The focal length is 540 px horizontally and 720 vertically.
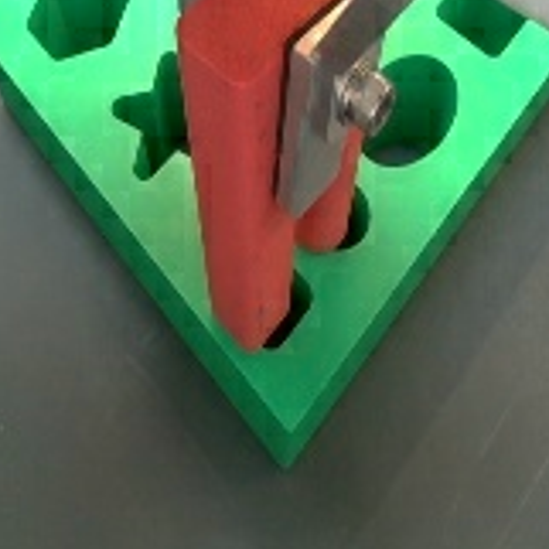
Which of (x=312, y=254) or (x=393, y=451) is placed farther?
(x=393, y=451)

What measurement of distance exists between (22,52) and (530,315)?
26.3cm

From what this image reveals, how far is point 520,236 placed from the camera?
0.278m

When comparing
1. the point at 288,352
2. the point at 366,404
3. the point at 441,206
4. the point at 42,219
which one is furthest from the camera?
the point at 42,219

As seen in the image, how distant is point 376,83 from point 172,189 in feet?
0.419

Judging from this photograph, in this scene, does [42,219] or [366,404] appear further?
[42,219]

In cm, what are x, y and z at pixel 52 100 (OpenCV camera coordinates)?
(-10.4, -6.1, 24.0)

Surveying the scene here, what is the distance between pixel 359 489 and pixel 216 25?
16.6 centimetres

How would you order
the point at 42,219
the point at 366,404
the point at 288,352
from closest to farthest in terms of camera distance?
the point at 288,352 → the point at 366,404 → the point at 42,219

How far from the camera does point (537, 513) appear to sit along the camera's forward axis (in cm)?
23.2

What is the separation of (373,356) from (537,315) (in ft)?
0.262

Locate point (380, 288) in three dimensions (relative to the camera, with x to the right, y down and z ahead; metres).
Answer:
(0.040, 0.004, 0.211)

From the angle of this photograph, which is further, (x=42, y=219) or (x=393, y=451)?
(x=42, y=219)

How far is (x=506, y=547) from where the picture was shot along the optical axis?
0.227 m

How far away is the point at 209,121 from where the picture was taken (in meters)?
0.129

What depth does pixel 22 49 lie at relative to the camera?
0.822 feet

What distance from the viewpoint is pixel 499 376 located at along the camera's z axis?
0.252 m

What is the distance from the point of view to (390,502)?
23.2cm

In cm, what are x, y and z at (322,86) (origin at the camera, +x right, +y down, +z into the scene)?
(1.0, -3.1, 11.6)

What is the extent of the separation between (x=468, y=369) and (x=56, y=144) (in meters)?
0.207

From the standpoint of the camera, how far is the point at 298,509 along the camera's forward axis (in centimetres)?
22.9

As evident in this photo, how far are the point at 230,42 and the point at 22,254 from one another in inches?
7.67

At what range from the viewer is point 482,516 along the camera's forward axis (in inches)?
9.09
